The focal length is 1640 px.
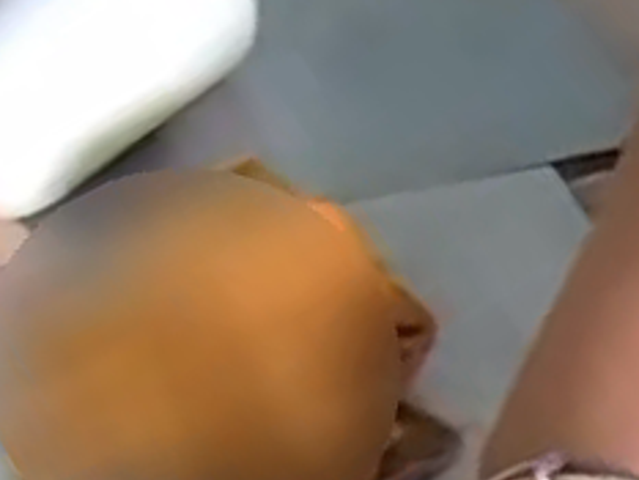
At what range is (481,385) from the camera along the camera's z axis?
1.523 ft

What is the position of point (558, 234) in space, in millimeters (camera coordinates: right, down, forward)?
(64, -2, 458)

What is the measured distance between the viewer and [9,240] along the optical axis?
0.432 metres

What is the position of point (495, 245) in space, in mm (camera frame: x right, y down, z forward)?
(47, 1, 454)

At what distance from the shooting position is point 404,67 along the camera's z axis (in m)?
0.512

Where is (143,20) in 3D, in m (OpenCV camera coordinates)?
(-0.046, -0.058, 0.433)

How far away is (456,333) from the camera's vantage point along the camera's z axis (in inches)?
18.04

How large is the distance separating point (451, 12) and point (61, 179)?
15.6 centimetres

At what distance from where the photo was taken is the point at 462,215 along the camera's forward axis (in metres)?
0.448

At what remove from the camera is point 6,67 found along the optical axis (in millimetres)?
421

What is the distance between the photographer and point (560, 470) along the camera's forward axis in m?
0.282

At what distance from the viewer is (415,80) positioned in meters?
0.510

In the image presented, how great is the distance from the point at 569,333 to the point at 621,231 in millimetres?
22

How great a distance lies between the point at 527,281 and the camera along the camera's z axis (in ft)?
1.511
